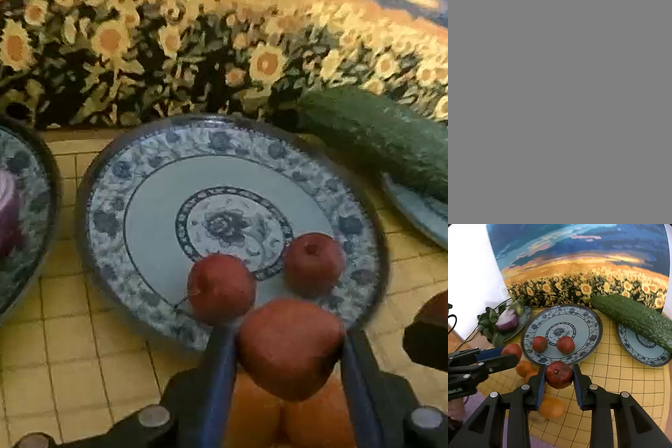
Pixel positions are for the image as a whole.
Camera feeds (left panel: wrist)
What width must the gripper clear to close on the red fruit located at 292,348?
A) 0.050 m
B) 0.083 m
C) 0.137 m
D) 0.030 m
Answer: D
What's the camera's distance to the red fruit located at 292,348?
A) 0.063 m
B) 0.110 m
Answer: B
